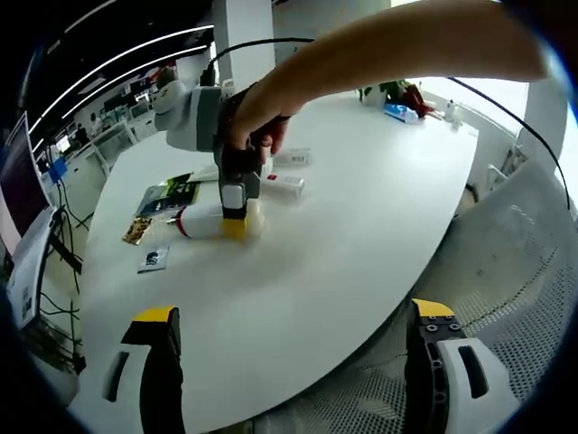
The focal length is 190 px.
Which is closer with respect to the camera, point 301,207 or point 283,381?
point 283,381

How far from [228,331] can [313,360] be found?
9.4cm

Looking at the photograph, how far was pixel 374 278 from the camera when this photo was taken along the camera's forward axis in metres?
0.208

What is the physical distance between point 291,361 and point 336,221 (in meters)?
0.197

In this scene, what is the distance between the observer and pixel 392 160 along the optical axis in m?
0.404

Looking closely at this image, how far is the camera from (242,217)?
8.37 inches

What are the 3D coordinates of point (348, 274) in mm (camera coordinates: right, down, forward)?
(66, 68, 215)

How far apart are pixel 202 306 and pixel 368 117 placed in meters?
0.803

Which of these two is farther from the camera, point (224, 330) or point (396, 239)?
point (396, 239)

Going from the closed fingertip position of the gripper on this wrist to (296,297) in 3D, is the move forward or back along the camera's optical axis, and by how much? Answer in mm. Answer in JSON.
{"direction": "forward", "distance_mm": 75}

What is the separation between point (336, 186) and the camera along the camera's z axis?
33.4cm

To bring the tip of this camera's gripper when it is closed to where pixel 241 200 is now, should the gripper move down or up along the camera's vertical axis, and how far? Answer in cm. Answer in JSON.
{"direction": "up", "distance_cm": 6.8}

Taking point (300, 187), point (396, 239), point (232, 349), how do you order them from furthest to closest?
point (300, 187) → point (396, 239) → point (232, 349)

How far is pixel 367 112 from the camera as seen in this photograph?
0.728 m

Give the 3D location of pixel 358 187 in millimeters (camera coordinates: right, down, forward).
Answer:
(119, -54, 331)

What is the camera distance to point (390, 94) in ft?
2.517

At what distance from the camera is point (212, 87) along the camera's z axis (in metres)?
0.130

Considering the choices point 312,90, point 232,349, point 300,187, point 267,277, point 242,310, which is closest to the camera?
point 312,90

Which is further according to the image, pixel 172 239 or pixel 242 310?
pixel 172 239

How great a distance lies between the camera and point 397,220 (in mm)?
271

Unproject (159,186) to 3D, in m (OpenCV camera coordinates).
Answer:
(-0.320, -0.074, 0.373)

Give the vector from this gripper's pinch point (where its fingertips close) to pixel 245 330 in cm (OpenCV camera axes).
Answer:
(-4.8, 6.8, 4.8)

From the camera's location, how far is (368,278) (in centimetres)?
20.9

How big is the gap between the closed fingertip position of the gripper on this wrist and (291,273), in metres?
0.098

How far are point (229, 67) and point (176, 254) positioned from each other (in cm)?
288.5

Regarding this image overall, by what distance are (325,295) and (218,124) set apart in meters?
0.205

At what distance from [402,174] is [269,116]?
336 mm
